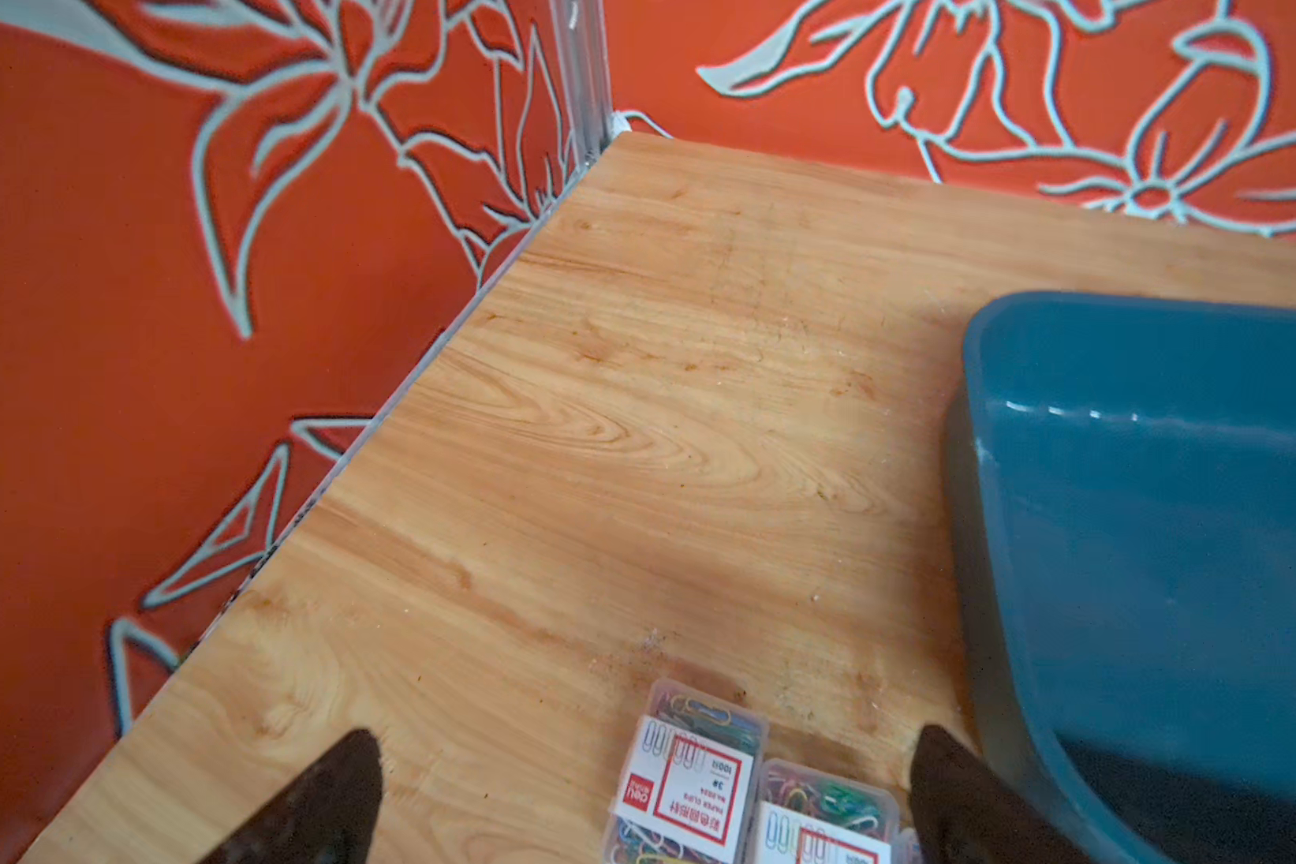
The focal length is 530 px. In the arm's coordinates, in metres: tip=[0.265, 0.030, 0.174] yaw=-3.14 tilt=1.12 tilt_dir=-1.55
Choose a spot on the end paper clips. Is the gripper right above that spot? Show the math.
End paper clips: pixel (684, 797)
Going straight down, the gripper lands at: (659, 822)
Offset right in the image ~ 0.009 m
Offset up in the image ~ 0.007 m
Image right, in the arm's axes = (cos(yaw), sin(yaw)) = (cos(-3.14), sin(-3.14)) = (-1.000, -0.002)
Image up, in the arm's axes = (-sin(yaw), cos(yaw)) = (0.002, -1.000)
Move = offset right * image right + offset up * image up = 0.009 * (-1.000, -0.002) + 0.007 * (0.002, -1.000) = (-0.009, -0.007) m
Target = tip + move = (0.265, 0.030) + (-0.009, -0.007) = (0.256, 0.023) m
Distance to move = sqrt((-0.009)**2 + (-0.007)**2) = 0.011 m
Lined up (within 0.02 m)? 0.011 < 0.02, so yes
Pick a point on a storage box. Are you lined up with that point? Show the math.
Storage box: pixel (1189, 528)
Going straight down, the gripper lands at: (659, 822)
Offset right in the image ~ 0.274 m
Offset up in the image ~ 0.119 m
Image right, in the arm's axes = (cos(yaw), sin(yaw)) = (cos(-3.14), sin(-3.14)) = (-1.000, -0.002)
Image up, in the arm's axes = (-sin(yaw), cos(yaw)) = (0.002, -1.000)
Move = offset right * image right + offset up * image up = 0.274 * (-1.000, -0.002) + 0.119 * (0.002, -1.000) = (-0.274, -0.120) m
Target = tip + move = (0.265, 0.030) + (-0.274, -0.120) = (-0.009, -0.090) m
Distance to move = sqrt((-0.274)**2 + (-0.120)**2) = 0.299 m
Lined up (within 0.02 m)? 0.299 >= 0.02, so no
